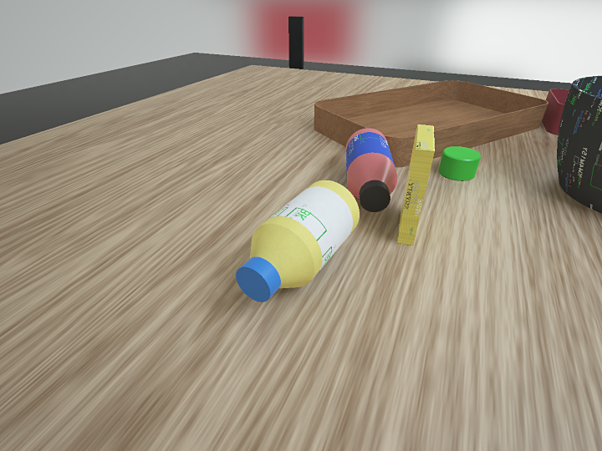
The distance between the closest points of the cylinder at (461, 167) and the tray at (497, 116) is 2.7 cm.
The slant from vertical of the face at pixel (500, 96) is 0°.
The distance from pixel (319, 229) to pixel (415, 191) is 9.6 cm.
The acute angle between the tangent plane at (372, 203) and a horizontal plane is 90°.
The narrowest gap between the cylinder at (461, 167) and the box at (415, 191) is 10.3 cm.
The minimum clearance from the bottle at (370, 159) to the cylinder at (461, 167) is 6.9 cm.
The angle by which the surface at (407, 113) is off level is 0°.
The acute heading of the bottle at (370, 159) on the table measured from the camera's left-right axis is 85°.
